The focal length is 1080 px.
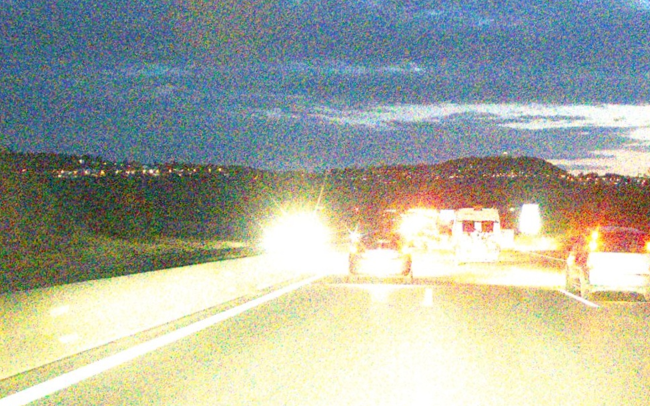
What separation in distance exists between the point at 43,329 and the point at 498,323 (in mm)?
7773

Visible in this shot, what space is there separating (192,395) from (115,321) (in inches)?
209

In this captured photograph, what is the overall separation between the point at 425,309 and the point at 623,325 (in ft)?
14.6

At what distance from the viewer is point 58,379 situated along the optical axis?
430 inches

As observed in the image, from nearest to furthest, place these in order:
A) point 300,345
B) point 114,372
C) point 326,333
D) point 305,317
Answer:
point 114,372, point 300,345, point 326,333, point 305,317

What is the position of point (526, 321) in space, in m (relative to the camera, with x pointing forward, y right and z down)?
(18.08, 3.43, 1.91)

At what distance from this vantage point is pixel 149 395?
9.97 metres

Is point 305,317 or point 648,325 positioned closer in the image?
point 648,325

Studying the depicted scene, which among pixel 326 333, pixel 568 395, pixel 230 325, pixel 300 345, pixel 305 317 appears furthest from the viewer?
pixel 305 317

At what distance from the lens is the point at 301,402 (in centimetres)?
967

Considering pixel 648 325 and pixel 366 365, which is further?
pixel 648 325

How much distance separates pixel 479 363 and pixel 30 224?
69.7 meters

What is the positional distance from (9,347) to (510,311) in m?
10.9

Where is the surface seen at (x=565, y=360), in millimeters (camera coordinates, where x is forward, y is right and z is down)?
(12634, 2871, 1795)

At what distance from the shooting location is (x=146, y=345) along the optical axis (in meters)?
14.0

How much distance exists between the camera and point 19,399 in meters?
9.73

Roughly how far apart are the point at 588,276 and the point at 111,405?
52.4 ft

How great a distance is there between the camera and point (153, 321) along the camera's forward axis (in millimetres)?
16617

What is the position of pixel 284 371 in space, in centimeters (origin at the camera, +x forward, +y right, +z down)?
(1166, -43, 172)

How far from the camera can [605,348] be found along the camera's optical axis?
1358 cm

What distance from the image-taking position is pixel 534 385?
10612 millimetres

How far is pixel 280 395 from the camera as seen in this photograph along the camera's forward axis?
10.0 meters

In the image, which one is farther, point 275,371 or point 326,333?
point 326,333
